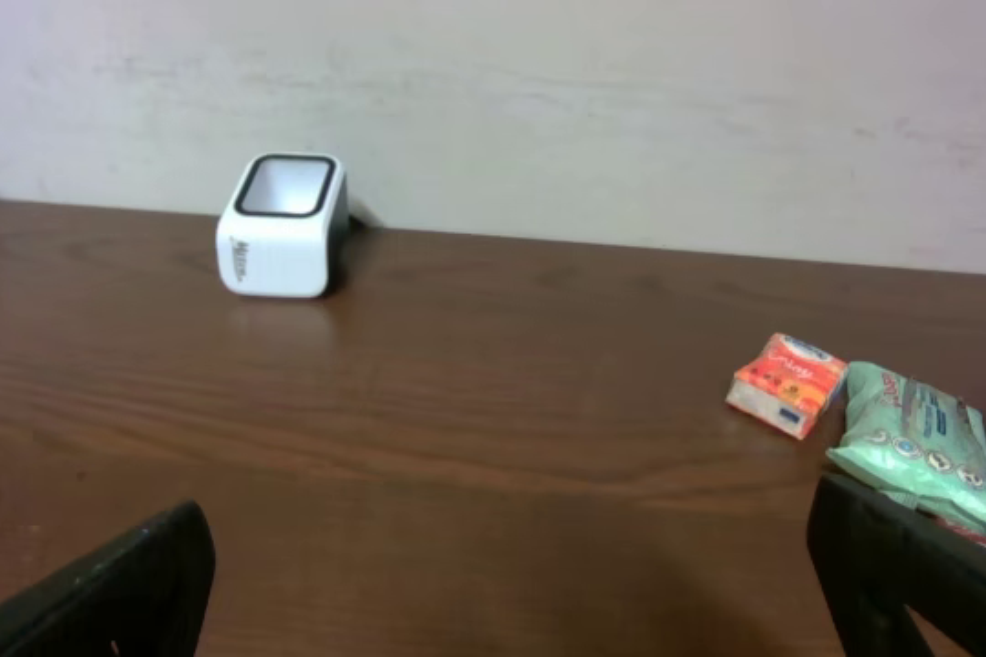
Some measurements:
In order to align with the packet located at 912,449, should the arm translate left or right?
right
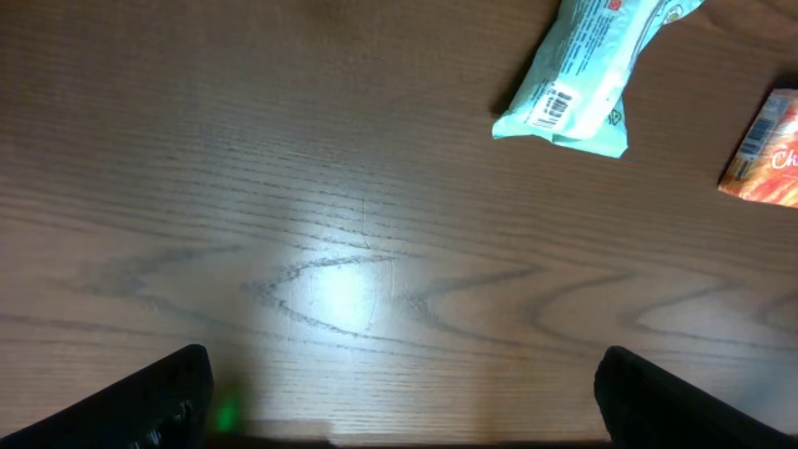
In order to align with the barcode located at 752,144, should the arm translate left or right?
right
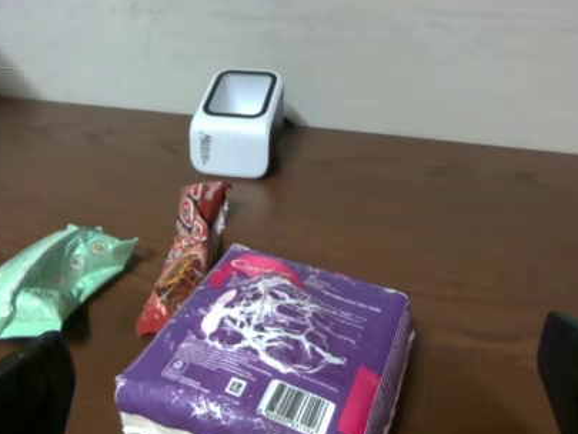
In order to align with the purple pack located at 264,374, should the arm translate left or right?
left
